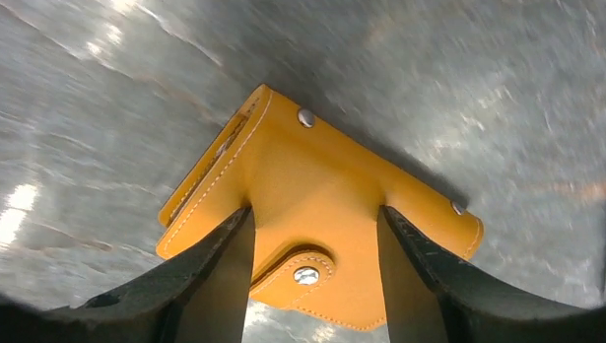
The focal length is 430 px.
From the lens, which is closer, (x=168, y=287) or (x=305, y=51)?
(x=168, y=287)

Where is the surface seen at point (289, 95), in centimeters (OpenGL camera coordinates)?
(-0.4, 2.4, -13.5)

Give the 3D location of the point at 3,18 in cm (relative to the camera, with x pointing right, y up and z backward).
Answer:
(-8.0, 4.1, -11.6)

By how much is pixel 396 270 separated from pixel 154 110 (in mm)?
88

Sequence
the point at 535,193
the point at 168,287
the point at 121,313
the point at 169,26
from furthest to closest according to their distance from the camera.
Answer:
the point at 535,193, the point at 169,26, the point at 168,287, the point at 121,313

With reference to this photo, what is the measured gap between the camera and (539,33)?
0.413 feet

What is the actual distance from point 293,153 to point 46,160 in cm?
8.4

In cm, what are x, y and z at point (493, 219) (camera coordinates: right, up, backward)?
(8.1, -2.0, -17.8)

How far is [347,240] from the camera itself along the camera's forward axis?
157mm

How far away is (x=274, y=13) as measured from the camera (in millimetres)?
118

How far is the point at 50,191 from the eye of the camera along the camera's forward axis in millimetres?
155

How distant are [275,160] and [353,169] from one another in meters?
0.026

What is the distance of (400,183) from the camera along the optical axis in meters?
0.150

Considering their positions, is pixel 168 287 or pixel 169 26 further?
pixel 169 26

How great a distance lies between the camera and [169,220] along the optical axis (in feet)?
0.515

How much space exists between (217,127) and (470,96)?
0.084 metres

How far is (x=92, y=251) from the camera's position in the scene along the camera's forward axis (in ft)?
0.578

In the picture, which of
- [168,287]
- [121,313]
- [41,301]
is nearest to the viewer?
[121,313]

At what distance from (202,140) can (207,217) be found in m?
0.026

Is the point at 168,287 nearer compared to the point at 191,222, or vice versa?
the point at 168,287

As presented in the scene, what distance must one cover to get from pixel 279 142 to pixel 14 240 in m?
0.116

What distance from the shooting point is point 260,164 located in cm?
13.5

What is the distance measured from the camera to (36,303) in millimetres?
195
